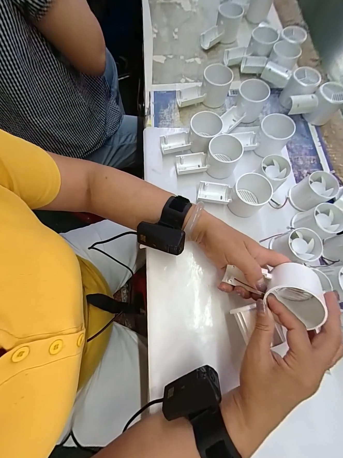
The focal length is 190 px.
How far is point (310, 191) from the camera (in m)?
0.318
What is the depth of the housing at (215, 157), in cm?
35.7
